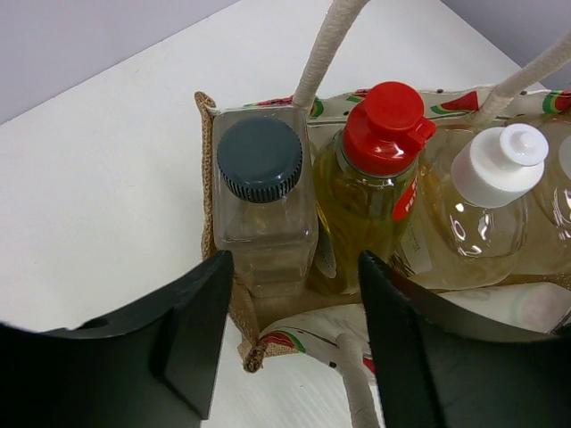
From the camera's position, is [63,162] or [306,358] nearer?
[306,358]

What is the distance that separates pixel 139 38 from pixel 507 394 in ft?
1.434

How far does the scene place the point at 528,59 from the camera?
1.323 feet

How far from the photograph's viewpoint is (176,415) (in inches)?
3.29

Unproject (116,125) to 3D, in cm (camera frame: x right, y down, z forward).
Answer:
(-17.5, -9.0, 34.8)

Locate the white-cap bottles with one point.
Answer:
(495,165)

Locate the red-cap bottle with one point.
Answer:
(385, 125)

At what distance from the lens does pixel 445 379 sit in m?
0.060

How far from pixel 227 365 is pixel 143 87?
0.945ft

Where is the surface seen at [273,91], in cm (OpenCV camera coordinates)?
(-1.7, -12.9, 36.4)

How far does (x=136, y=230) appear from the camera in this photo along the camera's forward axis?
12.25 inches

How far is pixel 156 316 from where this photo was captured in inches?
3.13

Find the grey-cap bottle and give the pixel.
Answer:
(260, 160)

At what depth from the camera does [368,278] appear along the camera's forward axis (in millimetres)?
125

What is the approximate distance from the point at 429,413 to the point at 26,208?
14.59 inches

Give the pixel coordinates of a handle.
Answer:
(326, 45)

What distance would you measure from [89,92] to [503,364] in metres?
0.423

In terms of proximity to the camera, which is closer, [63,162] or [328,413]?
[328,413]

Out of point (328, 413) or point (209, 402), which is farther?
point (328, 413)

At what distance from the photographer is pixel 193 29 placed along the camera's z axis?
0.392 m

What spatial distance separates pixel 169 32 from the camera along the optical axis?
391 millimetres
